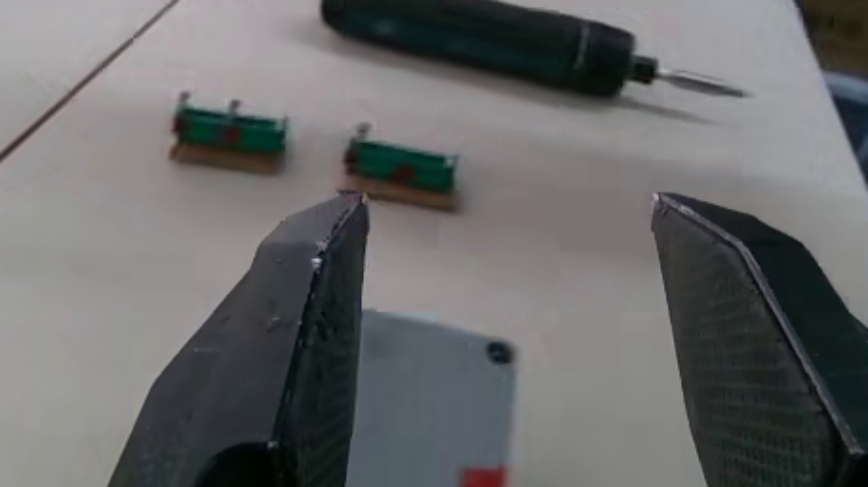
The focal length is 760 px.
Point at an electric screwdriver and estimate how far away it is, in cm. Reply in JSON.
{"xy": [406, 16], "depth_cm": 39.6}
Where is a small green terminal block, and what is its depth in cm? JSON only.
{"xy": [223, 139], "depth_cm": 31.5}
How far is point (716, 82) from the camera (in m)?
0.437
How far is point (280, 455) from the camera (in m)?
0.057
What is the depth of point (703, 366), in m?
0.083
